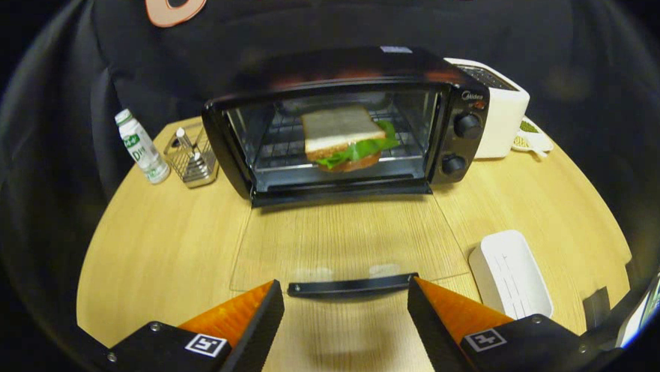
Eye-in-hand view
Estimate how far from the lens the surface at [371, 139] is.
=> 28.0 centimeters
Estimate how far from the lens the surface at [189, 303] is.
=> 25.6 centimeters
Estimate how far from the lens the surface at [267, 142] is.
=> 39.0 centimeters
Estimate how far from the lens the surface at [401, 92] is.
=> 22.6 centimeters
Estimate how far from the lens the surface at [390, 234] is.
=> 31.0 centimeters
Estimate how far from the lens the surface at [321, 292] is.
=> 23.1 centimeters
